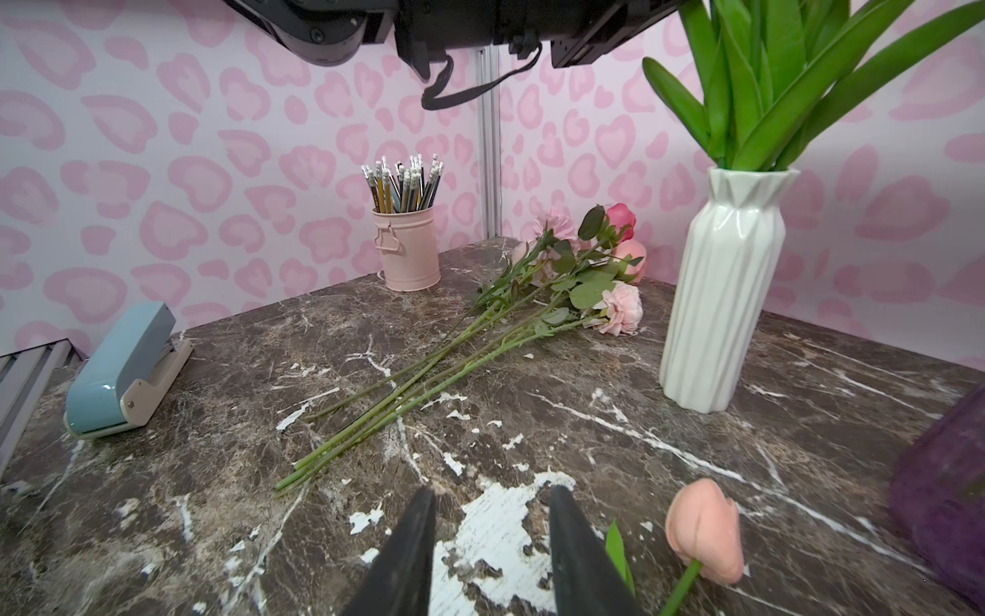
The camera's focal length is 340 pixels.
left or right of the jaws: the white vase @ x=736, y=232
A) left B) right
B

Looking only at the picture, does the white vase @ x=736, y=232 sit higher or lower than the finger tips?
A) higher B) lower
A

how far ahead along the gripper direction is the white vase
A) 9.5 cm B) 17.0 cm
B

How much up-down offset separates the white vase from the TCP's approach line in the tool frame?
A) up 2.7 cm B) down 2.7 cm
A

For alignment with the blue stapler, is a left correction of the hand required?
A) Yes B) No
A

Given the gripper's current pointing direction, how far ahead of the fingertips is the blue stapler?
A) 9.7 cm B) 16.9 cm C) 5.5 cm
B

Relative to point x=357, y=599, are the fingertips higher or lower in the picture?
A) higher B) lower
A

